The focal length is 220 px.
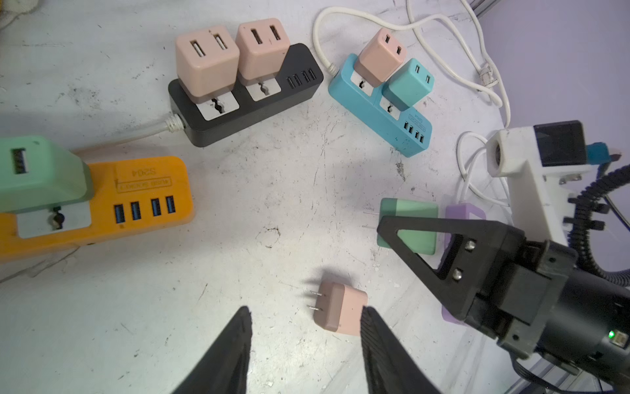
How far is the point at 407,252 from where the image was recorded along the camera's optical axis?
0.18 meters

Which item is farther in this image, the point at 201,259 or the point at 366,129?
the point at 366,129

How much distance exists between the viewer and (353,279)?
259 mm

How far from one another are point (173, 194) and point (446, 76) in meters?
0.50

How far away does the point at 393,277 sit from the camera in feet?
0.93

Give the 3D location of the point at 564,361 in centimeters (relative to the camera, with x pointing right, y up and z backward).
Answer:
(15.8, -9.8, -13.8)

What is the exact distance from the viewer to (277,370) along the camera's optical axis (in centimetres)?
20.7

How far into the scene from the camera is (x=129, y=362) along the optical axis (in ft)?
0.54

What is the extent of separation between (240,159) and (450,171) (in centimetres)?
34.5

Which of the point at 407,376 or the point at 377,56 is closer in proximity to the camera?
the point at 407,376

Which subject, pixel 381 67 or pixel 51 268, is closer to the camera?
pixel 51 268

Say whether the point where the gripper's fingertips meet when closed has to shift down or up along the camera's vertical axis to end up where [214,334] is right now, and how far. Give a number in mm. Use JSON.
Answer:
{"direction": "down", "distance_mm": 63}

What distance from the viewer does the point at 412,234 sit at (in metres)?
0.18

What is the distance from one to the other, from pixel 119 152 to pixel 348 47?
31.5 cm

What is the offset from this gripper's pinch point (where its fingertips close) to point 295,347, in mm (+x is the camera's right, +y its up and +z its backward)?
(-14, -90, -123)

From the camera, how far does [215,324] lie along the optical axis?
19.3 centimetres

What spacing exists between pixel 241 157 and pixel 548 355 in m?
0.28

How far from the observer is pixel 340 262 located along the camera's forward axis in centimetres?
25.6

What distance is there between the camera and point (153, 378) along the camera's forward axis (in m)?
0.17

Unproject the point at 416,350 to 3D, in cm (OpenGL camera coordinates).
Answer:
(13.2, -18.2, -27.6)

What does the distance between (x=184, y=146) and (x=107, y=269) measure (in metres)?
0.11

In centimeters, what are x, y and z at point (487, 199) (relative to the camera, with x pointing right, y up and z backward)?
(31.6, -0.9, -39.5)

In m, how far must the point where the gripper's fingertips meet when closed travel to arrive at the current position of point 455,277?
0.12

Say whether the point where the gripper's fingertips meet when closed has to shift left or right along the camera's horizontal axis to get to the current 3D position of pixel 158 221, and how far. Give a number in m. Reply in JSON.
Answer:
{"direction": "left", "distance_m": 0.113}

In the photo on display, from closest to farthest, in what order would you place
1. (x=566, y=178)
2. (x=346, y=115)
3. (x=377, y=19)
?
1. (x=566, y=178)
2. (x=346, y=115)
3. (x=377, y=19)

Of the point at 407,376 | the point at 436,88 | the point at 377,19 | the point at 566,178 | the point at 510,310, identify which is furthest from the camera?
the point at 436,88

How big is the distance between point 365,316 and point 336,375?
0.19 m
